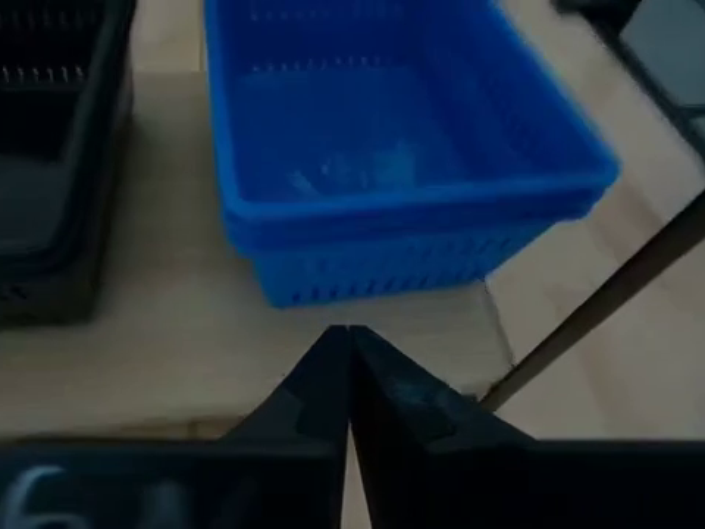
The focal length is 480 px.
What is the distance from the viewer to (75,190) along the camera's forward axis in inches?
5.19

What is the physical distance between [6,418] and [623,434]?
0.266 m

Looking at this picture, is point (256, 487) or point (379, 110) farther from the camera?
point (379, 110)

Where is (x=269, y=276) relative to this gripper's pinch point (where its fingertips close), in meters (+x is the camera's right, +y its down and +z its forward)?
(-0.029, -0.016, 0.050)

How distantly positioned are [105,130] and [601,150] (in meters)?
0.161

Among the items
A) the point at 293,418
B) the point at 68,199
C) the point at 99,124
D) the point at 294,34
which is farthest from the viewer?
the point at 294,34

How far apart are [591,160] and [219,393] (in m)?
0.147

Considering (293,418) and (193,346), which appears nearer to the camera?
(293,418)

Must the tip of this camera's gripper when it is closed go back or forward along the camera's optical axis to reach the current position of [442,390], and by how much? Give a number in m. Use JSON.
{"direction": "back", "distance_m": 0.035}

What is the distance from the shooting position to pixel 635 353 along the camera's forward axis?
264 millimetres

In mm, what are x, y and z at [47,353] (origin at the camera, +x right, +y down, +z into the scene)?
(-116, 34, 170)

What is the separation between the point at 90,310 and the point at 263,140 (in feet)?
0.367

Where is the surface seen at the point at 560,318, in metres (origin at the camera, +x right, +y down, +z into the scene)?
(0.112, 0.029, 0.268)

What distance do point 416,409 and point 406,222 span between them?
7.9cm

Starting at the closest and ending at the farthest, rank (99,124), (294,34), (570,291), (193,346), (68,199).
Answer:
1. (68,199)
2. (99,124)
3. (193,346)
4. (294,34)
5. (570,291)

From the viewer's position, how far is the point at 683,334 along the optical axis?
0.275 metres

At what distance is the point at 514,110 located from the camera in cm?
18.5

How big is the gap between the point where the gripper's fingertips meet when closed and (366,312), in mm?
90

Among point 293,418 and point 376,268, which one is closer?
point 293,418

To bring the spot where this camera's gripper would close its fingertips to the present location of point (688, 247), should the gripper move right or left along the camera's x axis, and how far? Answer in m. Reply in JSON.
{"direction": "right", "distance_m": 0.072}

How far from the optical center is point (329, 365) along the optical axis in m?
0.082

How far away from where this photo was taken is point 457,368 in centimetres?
19.1

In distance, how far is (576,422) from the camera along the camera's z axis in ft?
0.780

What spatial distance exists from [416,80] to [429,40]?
0.067 ft

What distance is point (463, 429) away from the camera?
6.3 centimetres

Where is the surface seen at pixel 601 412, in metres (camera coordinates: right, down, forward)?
(0.122, 0.073, 0.243)

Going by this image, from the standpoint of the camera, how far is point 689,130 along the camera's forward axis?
0.380 meters
